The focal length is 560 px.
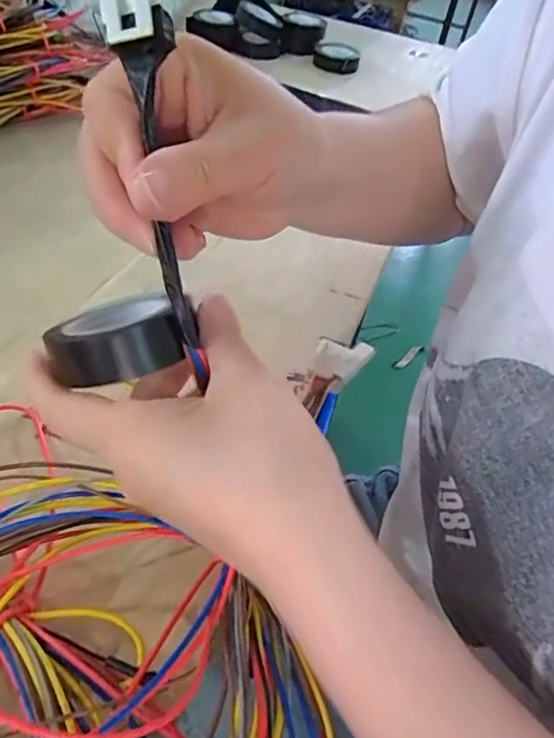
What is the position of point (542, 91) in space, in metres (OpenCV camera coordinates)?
(0.115, -0.121, 0.248)

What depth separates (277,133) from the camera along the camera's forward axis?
210 mm

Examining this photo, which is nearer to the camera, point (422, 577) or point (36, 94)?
point (422, 577)

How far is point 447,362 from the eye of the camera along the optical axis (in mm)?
275

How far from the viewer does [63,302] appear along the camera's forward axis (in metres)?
0.37

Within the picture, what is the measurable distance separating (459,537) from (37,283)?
307 mm

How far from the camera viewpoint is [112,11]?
17.5 cm

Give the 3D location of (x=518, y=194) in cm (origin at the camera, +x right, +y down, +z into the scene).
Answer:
(11.2, -8.1, 26.4)

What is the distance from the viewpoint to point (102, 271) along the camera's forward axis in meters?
0.39

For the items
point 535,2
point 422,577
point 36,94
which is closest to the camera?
point 535,2

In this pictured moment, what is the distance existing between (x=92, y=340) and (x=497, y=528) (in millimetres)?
177

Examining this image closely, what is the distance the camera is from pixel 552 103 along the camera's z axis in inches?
9.58

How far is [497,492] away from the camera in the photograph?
239 millimetres

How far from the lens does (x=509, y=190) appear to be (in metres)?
0.27

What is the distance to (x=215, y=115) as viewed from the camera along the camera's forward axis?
0.20 metres

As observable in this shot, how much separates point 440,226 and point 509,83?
123 millimetres

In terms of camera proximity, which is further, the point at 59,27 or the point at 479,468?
the point at 59,27

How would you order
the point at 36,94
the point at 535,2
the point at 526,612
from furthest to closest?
the point at 36,94 > the point at 535,2 > the point at 526,612

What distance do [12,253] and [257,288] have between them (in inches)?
7.02

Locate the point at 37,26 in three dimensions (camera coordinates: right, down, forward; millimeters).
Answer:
(-227, -324, 531)

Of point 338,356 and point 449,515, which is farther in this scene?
point 338,356

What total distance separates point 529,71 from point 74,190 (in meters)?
0.34

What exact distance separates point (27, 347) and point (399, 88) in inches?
25.21
